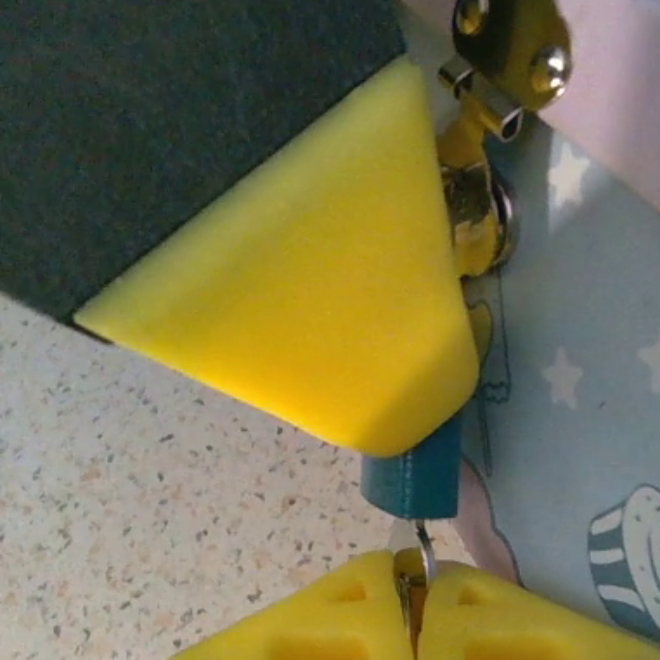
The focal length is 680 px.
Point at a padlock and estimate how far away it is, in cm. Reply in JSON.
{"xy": [411, 480], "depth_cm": 8.5}
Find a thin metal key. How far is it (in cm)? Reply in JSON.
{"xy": [411, 572], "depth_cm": 8.6}
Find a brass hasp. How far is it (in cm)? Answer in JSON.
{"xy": [511, 35], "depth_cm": 7.5}
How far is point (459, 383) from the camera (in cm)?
7.7
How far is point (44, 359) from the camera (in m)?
0.232
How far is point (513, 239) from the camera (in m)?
0.084
